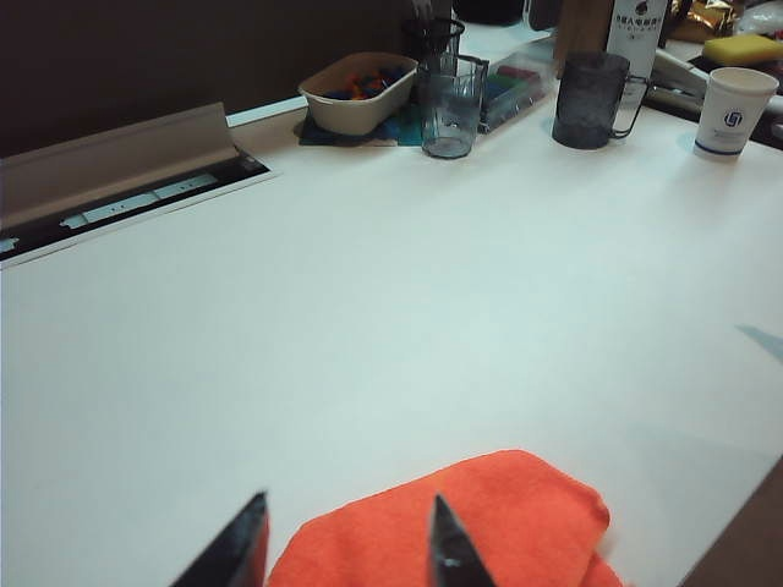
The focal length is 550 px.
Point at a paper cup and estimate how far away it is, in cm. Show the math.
Location: (732, 109)
Opposite edges: (726, 156), (745, 68)
Apparent size = sqrt((745 - 726)**2 + (156 - 68)**2) = 90 px
Physical size ~ 10.1 cm
Depth = focal length * physical size / apparent size = 550 * 10.1 / 90 = 61.7 cm
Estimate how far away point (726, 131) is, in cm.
65.1
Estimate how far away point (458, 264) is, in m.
0.518
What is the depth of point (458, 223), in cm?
57.2
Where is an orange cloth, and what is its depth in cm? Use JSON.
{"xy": [489, 519], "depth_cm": 30.9}
